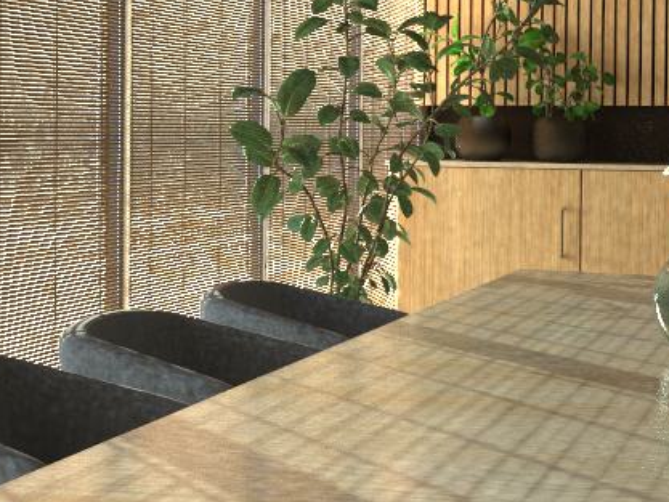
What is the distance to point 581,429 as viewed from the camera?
2671 mm

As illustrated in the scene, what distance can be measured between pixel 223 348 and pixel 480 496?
84.3 inches

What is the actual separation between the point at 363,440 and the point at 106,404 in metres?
1.02

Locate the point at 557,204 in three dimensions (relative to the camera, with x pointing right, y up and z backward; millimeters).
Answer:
(1373, 291, -8834)

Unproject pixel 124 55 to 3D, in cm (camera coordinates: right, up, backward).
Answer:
(-85, 79, -567)

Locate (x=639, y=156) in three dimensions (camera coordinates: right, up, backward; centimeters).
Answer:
(201, 63, -944)

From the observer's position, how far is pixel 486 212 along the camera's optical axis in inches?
354

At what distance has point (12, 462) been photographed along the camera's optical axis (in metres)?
2.75

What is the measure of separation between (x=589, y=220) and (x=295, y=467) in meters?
6.67

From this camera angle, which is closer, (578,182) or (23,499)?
(23,499)

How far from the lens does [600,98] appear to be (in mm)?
9303

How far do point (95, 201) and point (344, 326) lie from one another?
1.13 metres

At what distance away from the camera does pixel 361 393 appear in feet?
9.79

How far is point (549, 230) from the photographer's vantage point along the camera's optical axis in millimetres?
8869

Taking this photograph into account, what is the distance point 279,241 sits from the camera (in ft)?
23.9

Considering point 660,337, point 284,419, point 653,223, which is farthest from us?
point 653,223

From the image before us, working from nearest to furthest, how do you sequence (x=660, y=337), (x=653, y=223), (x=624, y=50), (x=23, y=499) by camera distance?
(x=23, y=499), (x=660, y=337), (x=653, y=223), (x=624, y=50)

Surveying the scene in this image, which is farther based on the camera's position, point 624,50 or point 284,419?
point 624,50

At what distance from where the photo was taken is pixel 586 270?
347 inches

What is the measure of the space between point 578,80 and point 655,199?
3.02 ft

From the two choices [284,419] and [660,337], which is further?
[660,337]

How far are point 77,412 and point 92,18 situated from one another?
2.63 metres

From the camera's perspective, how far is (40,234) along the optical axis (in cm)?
510
